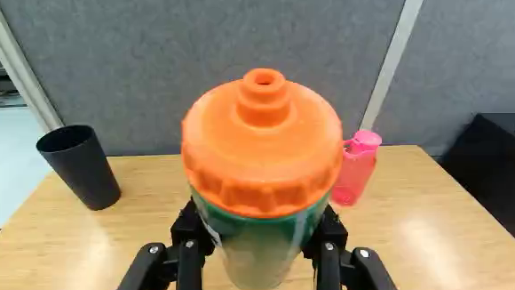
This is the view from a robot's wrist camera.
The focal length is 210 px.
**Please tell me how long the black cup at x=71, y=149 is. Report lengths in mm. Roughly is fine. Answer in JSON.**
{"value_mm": 172}

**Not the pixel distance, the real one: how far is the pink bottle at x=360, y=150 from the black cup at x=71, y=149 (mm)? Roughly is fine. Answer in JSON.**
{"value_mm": 494}

